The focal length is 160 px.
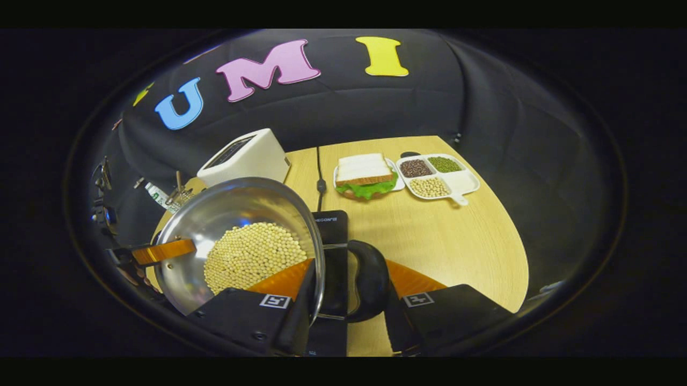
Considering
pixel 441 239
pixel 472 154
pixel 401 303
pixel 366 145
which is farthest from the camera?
pixel 472 154

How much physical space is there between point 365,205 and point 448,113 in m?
0.69

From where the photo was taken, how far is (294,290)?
85mm

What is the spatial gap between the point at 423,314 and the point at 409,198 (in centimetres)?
24.1

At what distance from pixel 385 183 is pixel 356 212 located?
0.07 metres

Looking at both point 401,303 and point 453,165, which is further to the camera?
point 453,165

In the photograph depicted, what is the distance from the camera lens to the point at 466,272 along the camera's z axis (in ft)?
0.50

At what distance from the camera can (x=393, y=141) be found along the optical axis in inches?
16.71

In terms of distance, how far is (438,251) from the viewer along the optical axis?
0.623ft

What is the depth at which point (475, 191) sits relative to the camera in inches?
9.56

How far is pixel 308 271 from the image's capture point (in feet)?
0.37

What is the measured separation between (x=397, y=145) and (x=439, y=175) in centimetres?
18.2

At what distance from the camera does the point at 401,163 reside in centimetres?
32.4

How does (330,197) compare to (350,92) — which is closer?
(330,197)

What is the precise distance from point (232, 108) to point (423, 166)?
2.482 feet

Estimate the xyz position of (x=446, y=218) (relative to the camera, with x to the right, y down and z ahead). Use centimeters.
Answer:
(16.6, 2.3, 22.2)

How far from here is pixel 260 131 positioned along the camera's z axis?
0.31 m

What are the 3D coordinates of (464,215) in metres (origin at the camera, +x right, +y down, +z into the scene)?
(0.206, 0.018, 0.217)

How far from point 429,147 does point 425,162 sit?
11.5 centimetres

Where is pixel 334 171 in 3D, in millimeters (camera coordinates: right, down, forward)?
(-21, -84, 346)

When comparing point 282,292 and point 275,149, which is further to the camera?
point 275,149

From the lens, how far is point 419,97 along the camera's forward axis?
0.44 meters

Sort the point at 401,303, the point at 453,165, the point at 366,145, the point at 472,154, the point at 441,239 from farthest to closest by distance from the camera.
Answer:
the point at 472,154
the point at 366,145
the point at 453,165
the point at 441,239
the point at 401,303
